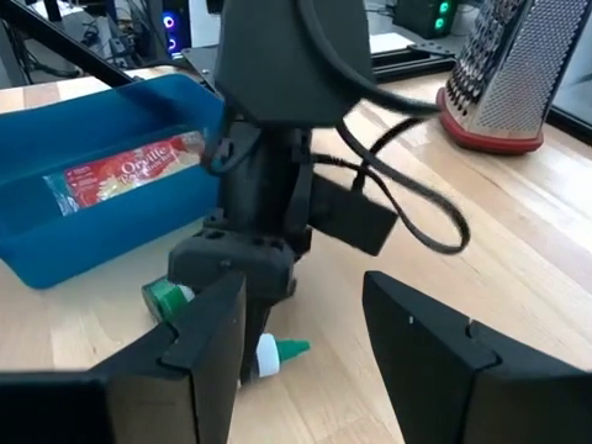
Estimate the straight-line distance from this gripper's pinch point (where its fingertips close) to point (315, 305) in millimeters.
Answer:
228

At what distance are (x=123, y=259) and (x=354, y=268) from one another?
20.6cm

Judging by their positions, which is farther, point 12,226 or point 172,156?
point 172,156

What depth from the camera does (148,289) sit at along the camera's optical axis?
287 millimetres

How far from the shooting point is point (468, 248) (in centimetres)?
39.5

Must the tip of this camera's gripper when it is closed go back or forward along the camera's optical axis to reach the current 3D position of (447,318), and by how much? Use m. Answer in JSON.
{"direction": "back", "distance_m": 0.033}

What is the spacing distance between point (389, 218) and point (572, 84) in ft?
10.84

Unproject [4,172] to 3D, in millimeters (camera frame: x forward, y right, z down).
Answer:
(394, -301, -52)

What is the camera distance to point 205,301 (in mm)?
83

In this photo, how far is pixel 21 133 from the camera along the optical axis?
390 mm

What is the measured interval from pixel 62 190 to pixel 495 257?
0.42m

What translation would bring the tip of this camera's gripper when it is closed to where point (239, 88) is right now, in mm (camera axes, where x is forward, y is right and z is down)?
(54, -27, -73)

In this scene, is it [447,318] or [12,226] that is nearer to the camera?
[447,318]

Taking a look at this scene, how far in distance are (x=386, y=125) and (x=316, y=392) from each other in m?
0.39

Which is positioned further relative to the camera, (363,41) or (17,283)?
(17,283)

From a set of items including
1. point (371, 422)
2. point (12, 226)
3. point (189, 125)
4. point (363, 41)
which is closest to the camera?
point (363, 41)

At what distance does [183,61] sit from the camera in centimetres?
62.1

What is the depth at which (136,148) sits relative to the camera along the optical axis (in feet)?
1.51

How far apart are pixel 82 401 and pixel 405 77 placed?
0.71 metres

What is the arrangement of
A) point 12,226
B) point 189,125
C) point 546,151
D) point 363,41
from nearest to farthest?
point 363,41, point 12,226, point 189,125, point 546,151

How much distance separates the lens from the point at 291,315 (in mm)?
322

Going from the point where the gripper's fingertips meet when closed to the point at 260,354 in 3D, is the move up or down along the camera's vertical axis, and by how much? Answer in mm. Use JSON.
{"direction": "down", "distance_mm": 70}

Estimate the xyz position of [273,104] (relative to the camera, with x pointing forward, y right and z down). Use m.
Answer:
(0.168, -0.010, -0.050)

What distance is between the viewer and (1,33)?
1356 mm

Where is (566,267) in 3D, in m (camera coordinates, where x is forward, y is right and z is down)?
(0.389, 0.252, 0.042)

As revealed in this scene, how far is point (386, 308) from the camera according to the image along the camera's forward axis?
0.09 m

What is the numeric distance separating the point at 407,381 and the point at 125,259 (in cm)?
31.7
